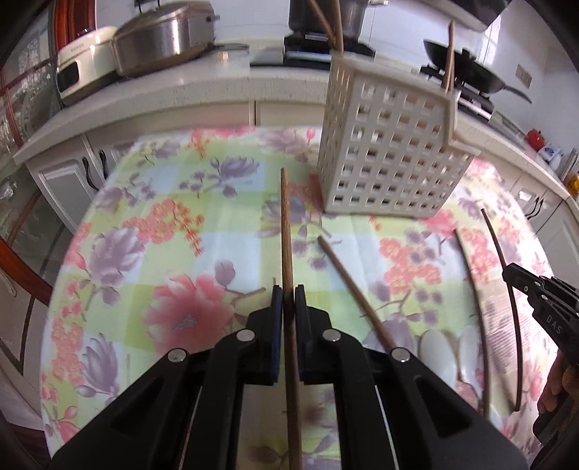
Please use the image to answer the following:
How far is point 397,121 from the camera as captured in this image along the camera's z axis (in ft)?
0.45

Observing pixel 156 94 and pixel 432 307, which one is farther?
pixel 156 94

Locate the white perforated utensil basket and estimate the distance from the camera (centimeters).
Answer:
(389, 152), 16.1 centimeters

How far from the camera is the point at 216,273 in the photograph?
17.9cm

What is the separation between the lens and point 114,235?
194mm

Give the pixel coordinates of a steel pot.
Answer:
(163, 36)

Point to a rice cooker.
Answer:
(83, 62)

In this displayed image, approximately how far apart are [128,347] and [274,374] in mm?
145

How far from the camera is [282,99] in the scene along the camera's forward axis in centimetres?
27.9

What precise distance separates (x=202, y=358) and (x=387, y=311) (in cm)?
15.0

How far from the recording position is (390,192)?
0.655 ft

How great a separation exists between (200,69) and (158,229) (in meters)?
0.33

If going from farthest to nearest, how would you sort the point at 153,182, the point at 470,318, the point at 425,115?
1. the point at 153,182
2. the point at 470,318
3. the point at 425,115

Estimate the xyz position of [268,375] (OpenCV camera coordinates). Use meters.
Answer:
(-0.007, 0.047, 0.066)

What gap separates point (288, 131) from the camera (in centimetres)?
32.8

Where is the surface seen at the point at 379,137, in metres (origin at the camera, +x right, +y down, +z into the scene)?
(0.070, -0.077, 0.150)

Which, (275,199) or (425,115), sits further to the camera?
(275,199)

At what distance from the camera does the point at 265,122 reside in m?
0.33

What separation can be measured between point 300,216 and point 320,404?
170 mm

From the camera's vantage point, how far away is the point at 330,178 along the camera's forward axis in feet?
0.65

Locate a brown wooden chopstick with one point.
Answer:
(285, 231)
